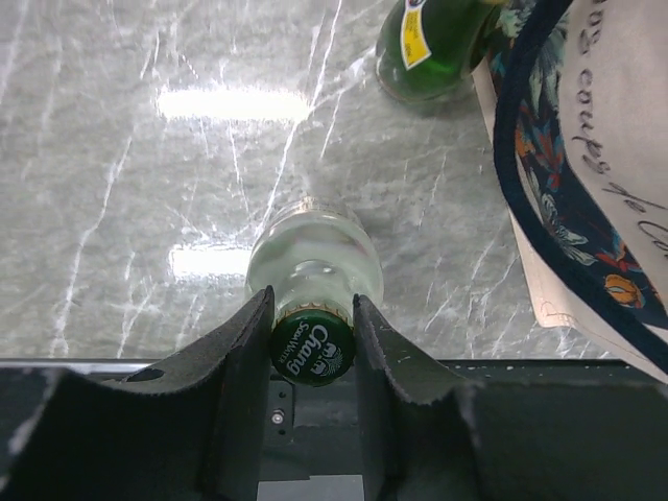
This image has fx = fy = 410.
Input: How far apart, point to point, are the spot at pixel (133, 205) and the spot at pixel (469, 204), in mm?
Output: About 298mm, straight-line.
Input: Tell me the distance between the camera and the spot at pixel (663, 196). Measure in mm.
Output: The depth is 163mm.
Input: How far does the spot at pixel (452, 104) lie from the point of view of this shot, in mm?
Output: Around 349mm.
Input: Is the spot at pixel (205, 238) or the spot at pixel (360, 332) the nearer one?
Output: The spot at pixel (360, 332) is nearer the lens.
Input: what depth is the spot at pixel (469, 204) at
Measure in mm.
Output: Roughly 368mm.
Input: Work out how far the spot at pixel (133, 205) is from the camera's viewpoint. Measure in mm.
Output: 356mm from the camera.
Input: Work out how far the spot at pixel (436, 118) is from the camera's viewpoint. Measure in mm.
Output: Approximately 351mm.
